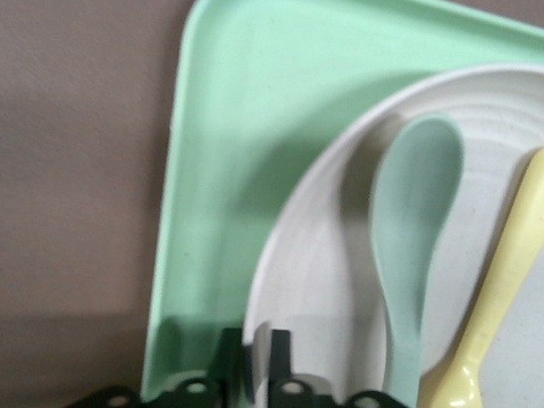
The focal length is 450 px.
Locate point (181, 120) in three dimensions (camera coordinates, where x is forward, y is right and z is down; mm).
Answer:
(143, -29, -27)

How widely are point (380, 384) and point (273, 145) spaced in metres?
0.11

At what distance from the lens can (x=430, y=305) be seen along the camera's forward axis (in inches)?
7.13

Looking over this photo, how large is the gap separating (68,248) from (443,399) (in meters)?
0.16

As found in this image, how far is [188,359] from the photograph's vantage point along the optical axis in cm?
16.4

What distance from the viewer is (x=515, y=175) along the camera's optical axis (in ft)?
0.59

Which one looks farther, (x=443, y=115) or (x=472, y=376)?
(x=472, y=376)

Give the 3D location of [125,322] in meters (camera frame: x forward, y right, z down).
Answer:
(0.161, -0.052, 0.043)

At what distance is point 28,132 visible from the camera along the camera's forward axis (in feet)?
0.47

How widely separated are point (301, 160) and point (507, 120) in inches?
3.24

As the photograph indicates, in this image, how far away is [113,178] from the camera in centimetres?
15.2

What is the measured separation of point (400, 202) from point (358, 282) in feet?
0.12

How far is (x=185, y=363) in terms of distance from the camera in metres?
0.16

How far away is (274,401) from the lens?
114mm

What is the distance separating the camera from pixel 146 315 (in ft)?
0.53

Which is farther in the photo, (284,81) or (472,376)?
(472,376)
